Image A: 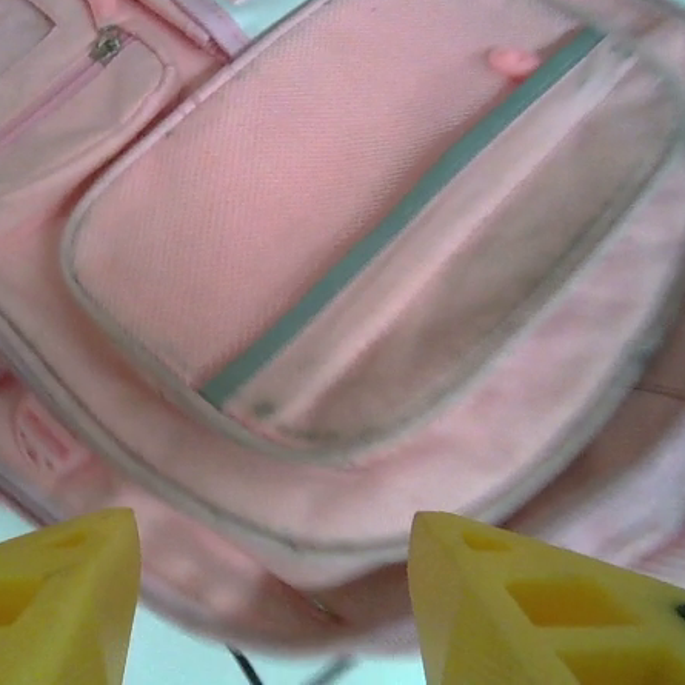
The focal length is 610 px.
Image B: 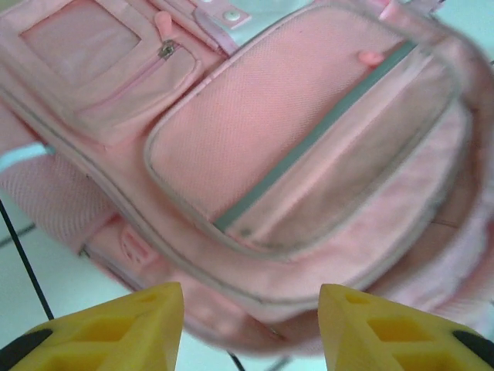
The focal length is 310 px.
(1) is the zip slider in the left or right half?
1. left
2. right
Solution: 1
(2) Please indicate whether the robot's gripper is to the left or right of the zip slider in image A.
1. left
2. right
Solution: 2
